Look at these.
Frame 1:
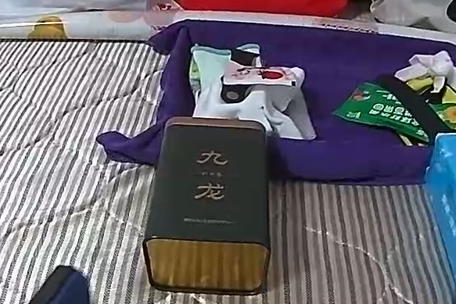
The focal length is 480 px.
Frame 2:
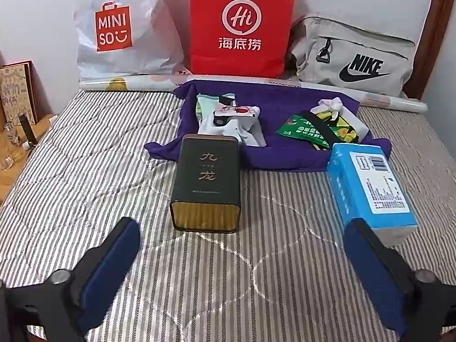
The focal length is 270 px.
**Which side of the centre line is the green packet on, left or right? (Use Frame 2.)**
right

